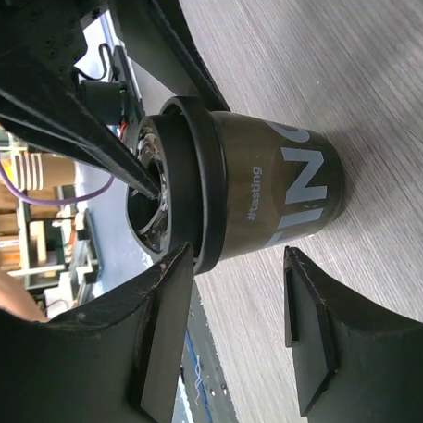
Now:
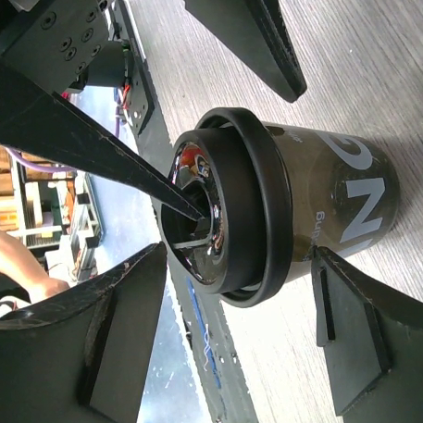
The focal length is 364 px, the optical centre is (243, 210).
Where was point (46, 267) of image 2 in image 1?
[45, 304]
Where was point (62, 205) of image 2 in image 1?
[65, 243]
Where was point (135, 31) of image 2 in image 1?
[132, 74]
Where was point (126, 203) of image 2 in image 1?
[122, 237]
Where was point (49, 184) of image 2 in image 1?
[54, 223]
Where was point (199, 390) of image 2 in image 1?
out of view
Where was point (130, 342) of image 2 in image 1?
on the gripper
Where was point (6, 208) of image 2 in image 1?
[10, 248]
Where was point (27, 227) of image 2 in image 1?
[30, 266]
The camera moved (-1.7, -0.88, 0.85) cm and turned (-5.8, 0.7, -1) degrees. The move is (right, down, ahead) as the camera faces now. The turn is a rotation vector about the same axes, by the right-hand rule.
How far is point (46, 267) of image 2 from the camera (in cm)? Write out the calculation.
In image 1: (45, 304)
Lens distortion: small
Corrected for the turn = (45, 304) rotated by (5.8, -0.7, 1) degrees = (42, 263)
Shift in x = 42 - 46 = -4 px, too small to triangulate
Depth ≈ 106.0 cm
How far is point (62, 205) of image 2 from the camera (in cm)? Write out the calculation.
In image 1: (65, 243)
Lens distortion: small
Corrected for the turn = (65, 243) rotated by (5.8, -0.7, 1) degrees = (60, 203)
Shift in x = 60 - 62 = -2 px, too small to triangulate
Depth ≈ 355.9 cm
